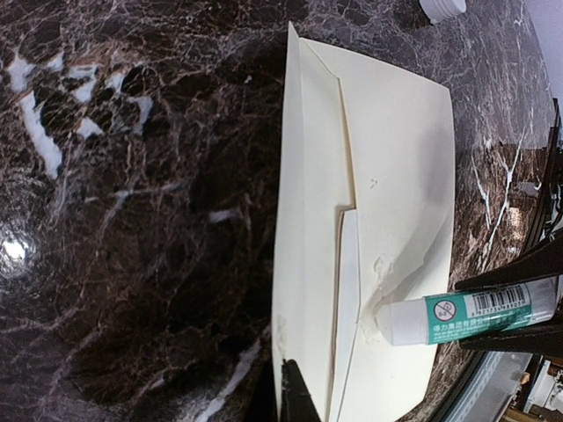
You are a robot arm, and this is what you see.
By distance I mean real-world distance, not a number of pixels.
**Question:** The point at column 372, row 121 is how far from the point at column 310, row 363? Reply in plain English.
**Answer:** A string stretched from the point at column 310, row 363 to the point at column 372, row 121 would measure 106 millimeters.

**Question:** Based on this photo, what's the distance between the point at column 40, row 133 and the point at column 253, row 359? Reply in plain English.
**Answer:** Measured in 3D, the distance from the point at column 40, row 133 to the point at column 253, row 359 is 104 millimeters.

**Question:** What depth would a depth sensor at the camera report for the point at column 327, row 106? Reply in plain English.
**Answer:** The camera is separated from the point at column 327, row 106 by 110 millimeters.

